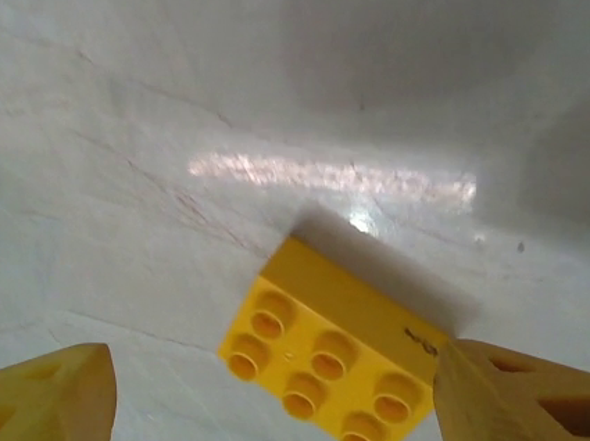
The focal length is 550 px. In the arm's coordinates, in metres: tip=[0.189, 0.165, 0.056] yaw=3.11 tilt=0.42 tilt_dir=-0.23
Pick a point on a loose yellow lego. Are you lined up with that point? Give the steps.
Loose yellow lego: pixel (332, 365)
Spot straight below the gripper: (349, 245)
Error right in the picture ≈ 0.003 m
Error up in the picture ≈ -0.022 m
Picture right, in the arm's axes = (cos(yaw), sin(yaw)) = (cos(3.11), sin(3.11)) = (-1.000, 0.032)
Picture up, in the arm's axes = (-sin(yaw), cos(yaw)) = (-0.032, -1.000)
Move = error right × picture right + error up × picture up = 0.003 × (-1.000, 0.032) + (-0.022) × (-0.032, -1.000) = (-0.002, 0.022) m
Goal = tip + move = (0.189, 0.165) + (-0.002, 0.022) = (0.187, 0.187) m
Length of the move = √((-0.002)² + 0.022²) = 0.022 m
Lined up (within 0.02 m)? 0.022 ≥ 0.02, so no
